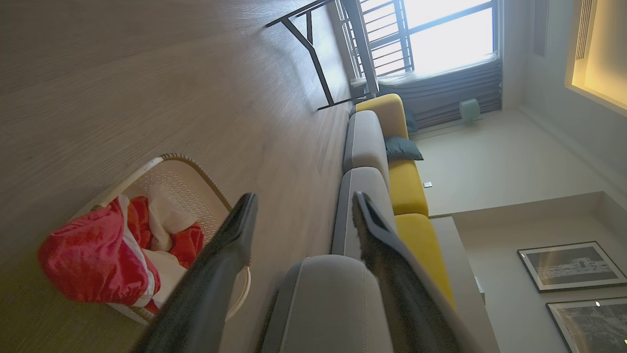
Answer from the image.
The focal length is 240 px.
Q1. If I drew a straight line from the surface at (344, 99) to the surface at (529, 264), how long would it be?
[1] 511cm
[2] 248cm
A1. 2

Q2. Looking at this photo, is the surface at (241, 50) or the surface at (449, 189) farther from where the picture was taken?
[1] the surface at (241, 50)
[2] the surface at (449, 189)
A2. 2

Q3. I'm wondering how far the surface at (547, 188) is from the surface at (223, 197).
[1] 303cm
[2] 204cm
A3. 1

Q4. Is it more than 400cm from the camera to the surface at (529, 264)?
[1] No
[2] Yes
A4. 1

